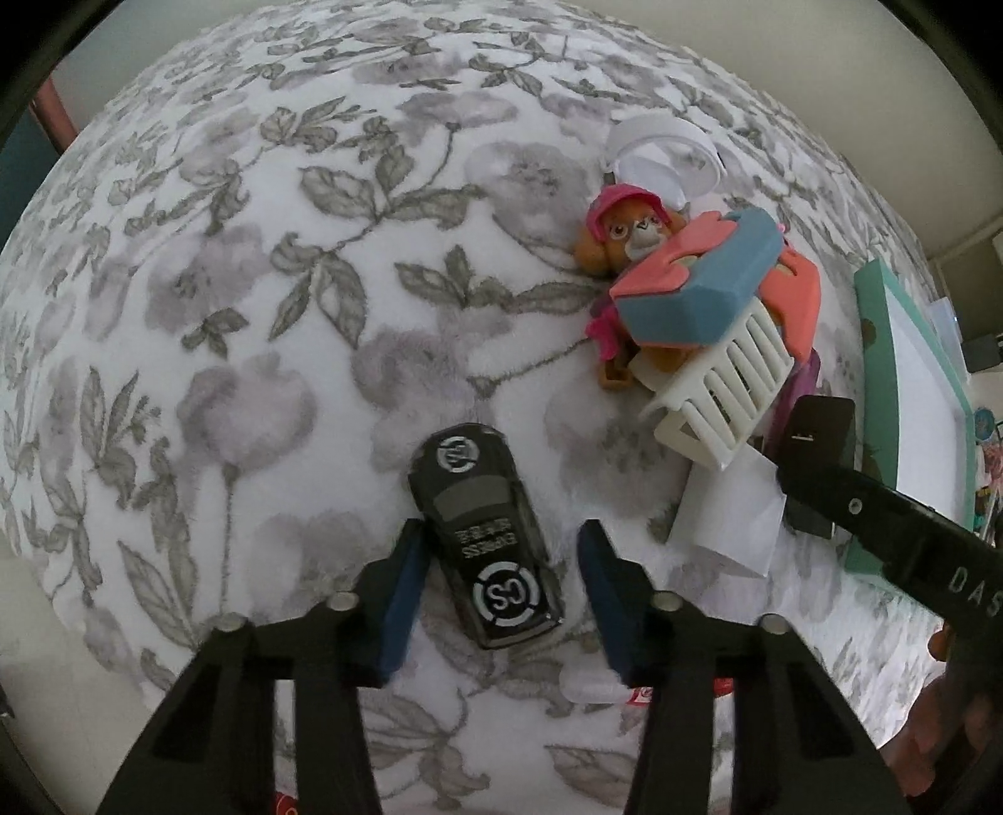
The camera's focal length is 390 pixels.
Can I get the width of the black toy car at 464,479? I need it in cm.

3.0

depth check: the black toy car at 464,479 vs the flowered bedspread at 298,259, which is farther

flowered bedspread

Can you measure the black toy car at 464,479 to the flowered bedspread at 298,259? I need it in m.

0.120

